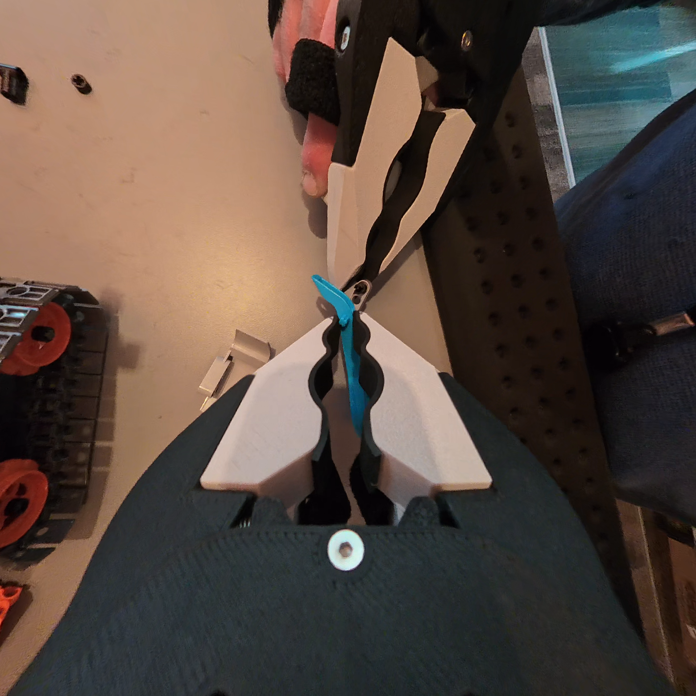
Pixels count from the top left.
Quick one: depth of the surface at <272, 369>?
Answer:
About 97mm
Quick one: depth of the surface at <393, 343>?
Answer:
About 110mm
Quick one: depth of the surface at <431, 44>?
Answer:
About 112mm
